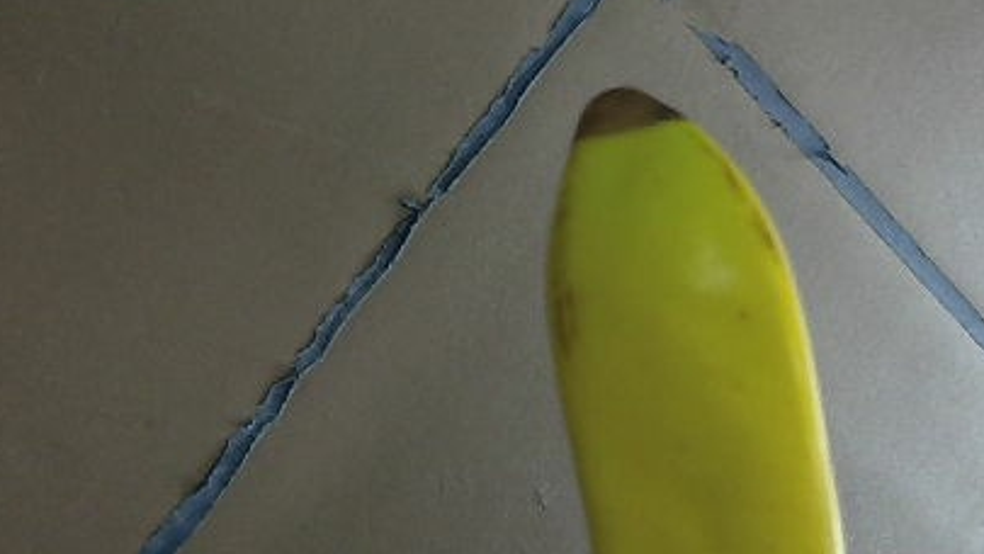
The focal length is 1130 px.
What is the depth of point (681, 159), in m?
0.163
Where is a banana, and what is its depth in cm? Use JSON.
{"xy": [679, 317], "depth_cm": 15.1}
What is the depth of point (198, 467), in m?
0.329
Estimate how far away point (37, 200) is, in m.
0.291
